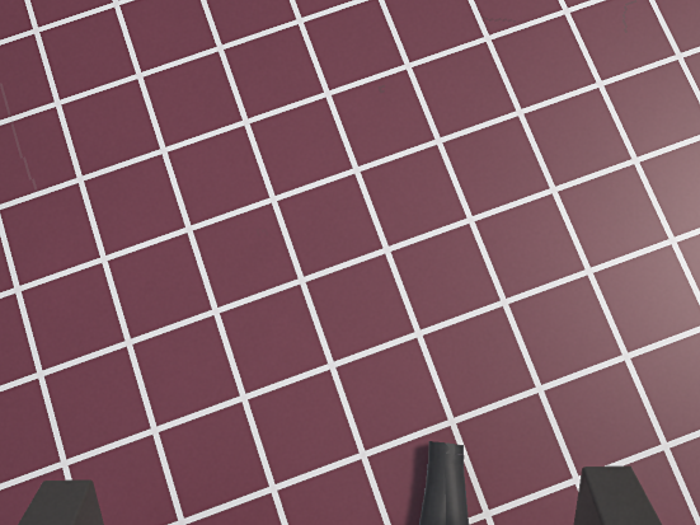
camera-to-point at (247,41) distance (inches)	6.5
proximity winner the point at (151,41) vs the point at (473,511)	point at (473,511)
the point at (604,69) depth (inches)	6.3
the point at (449,195) camera distance (inches)	6.1
distance camera to the point at (680,143) (inches)	6.1
the point at (474,354) camera distance (inches)	5.8
3D distance between the point at (247,41) and the point at (151,41) (inches)	0.8
3D distance between the point at (680,143) and the point at (604,69) (inches)	0.8
